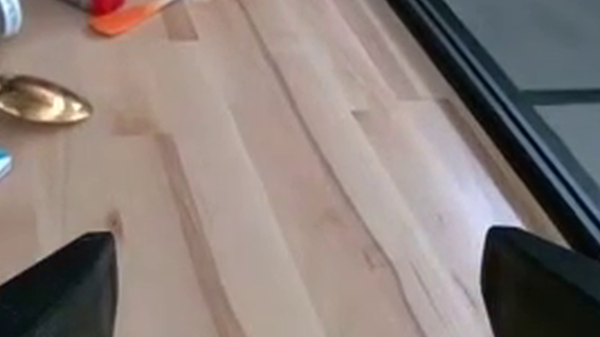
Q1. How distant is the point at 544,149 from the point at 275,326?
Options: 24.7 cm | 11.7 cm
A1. 24.7 cm

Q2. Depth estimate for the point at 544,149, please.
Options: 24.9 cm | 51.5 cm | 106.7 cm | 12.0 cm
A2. 51.5 cm

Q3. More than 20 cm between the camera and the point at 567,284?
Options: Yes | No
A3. No

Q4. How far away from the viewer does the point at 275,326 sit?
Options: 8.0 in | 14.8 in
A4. 14.8 in

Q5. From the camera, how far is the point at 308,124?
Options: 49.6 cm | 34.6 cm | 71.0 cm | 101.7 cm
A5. 49.6 cm

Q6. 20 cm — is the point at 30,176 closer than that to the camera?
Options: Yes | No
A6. No

